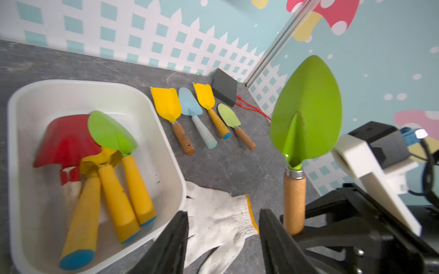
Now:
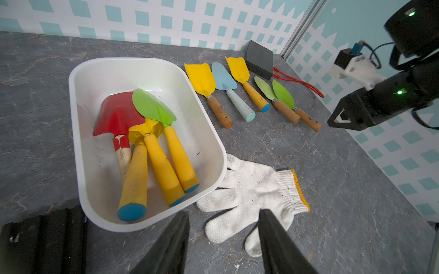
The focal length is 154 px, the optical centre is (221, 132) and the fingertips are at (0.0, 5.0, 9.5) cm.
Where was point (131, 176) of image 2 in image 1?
[80, 216]
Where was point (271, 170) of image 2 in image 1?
[228, 196]
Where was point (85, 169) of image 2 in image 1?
[21, 210]
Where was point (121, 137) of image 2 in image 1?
[70, 170]
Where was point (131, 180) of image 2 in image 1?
[80, 221]
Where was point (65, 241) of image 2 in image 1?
out of view
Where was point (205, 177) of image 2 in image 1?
[163, 208]
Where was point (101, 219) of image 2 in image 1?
[36, 271]
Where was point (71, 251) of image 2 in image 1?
out of view
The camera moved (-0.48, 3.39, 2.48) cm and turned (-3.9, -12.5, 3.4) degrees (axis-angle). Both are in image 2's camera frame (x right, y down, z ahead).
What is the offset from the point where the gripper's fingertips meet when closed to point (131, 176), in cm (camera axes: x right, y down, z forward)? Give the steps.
Same point in image 1: (80, 216)
Lens distortion: small, but non-square pixels can throw off triangulation
Estimated depth ≈ 17.9 cm
Right of the camera ≈ -10.5 cm
Down from the camera ≈ 4.8 cm
Offset = (right, down, depth) - fingertips = (-10.5, 4.8, 17.9) - (0.0, 5.0, 9.5) = (-10.5, -0.2, 8.4) cm
Between the fingers? no
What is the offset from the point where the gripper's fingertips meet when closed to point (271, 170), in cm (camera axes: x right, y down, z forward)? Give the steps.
Same point in image 1: (228, 196)
Lens distortion: small, but non-square pixels can throw off triangulation
Estimated depth ≈ 30.2 cm
Right of the camera ≈ 9.8 cm
Down from the camera ≈ 7.0 cm
Offset = (right, down, depth) - fingertips = (9.8, 7.0, 30.2) - (0.0, 5.0, 9.5) = (9.8, 2.0, 20.7) cm
Between the fingers? no
